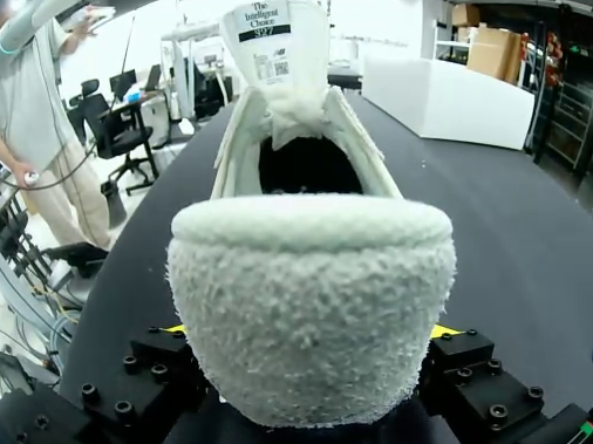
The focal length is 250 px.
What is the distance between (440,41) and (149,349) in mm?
5372

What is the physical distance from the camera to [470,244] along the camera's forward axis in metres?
0.175

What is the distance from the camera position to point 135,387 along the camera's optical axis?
49 mm

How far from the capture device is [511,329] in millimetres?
108

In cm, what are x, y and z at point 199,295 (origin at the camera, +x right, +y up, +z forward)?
(-2.2, -1.6, 5.1)

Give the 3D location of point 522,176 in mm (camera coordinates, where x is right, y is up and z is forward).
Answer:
(378, 83, 285)

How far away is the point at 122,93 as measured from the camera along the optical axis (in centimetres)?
274.6

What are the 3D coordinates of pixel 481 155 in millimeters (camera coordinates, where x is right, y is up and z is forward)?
(318, 121, 334)

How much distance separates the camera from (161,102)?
197.8 centimetres

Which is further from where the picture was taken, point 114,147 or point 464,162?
point 114,147

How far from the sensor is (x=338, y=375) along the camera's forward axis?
49 millimetres

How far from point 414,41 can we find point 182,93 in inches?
157.44

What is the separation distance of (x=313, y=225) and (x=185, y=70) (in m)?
2.290

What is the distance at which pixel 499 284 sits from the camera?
13.9 centimetres

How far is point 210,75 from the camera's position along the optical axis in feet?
11.328

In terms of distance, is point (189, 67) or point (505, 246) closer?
point (505, 246)

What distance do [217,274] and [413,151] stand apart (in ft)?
1.159

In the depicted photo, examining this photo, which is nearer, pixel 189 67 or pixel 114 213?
pixel 114 213

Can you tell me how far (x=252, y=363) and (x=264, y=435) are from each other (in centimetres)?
7.3

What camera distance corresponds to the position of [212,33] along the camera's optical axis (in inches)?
52.41

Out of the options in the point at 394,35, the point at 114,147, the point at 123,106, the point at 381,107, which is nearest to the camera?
the point at 381,107

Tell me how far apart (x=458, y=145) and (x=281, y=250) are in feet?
1.475

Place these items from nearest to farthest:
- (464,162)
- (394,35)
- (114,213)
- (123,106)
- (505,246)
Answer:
(505,246), (464,162), (123,106), (114,213), (394,35)
